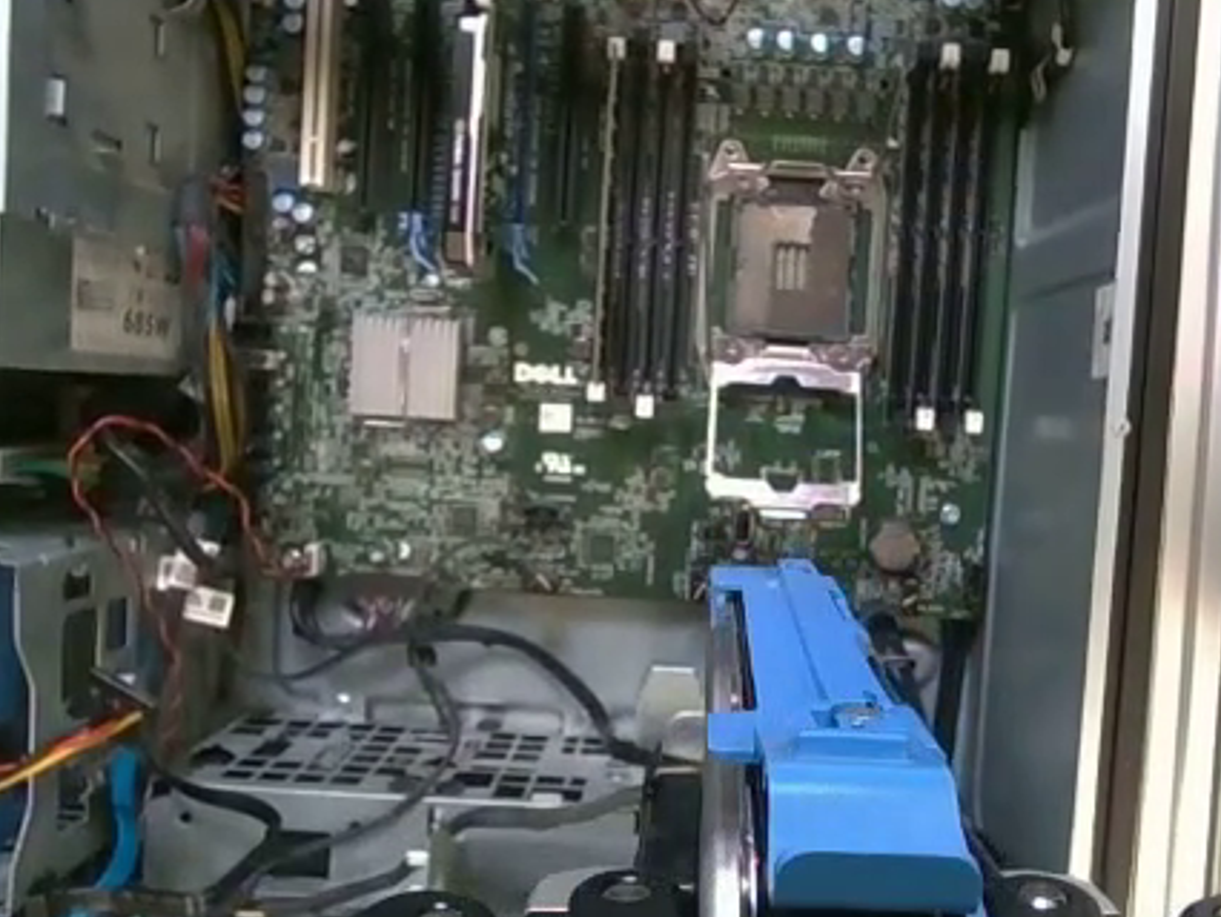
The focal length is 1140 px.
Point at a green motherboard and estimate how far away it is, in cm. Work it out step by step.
Pixel: (634, 196)
Edges: (253, 212), (1008, 259)
Apparent size = √((1008 - 253)² + (259 - 212)²) = 756 px
True size ≈ 31.7 cm
Distance from the camera = focal length · true size / apparent size = 1140 · 31.7 / 756 = 47.8 cm
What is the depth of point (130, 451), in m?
0.40
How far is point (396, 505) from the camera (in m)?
0.48
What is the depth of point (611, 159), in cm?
47.4
